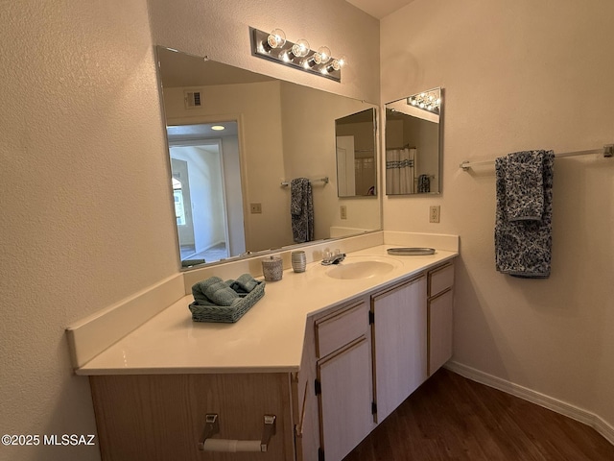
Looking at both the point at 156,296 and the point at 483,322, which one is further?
the point at 483,322

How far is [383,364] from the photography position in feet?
4.59

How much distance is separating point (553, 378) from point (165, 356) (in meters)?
2.00

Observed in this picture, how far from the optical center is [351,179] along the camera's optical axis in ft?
6.57

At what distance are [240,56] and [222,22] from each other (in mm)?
148

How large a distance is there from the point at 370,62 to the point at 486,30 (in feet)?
2.35

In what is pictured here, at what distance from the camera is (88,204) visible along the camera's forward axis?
31.1 inches

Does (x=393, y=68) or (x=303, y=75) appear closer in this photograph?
(x=303, y=75)

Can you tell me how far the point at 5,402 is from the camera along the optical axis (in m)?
0.57

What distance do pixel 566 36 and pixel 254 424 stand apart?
211 cm

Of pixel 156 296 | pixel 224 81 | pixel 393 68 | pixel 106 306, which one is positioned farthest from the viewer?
pixel 393 68

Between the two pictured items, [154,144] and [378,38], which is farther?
[378,38]

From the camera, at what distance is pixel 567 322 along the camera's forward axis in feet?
4.93

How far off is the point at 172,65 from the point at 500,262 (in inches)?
74.7

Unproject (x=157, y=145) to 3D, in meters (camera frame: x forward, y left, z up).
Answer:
(1.14, 0.60, 0.34)

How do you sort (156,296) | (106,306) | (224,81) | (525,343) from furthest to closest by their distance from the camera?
1. (525,343)
2. (224,81)
3. (156,296)
4. (106,306)

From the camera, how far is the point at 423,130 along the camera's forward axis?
6.28ft

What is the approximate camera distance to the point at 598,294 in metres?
1.40

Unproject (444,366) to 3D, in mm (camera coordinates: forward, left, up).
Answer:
(2014, -978, -964)

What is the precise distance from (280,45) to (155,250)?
122 cm

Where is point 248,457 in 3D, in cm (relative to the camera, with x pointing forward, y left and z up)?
(77, 16, -62)

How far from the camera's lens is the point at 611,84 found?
1277 mm

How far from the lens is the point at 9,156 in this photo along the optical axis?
597 mm
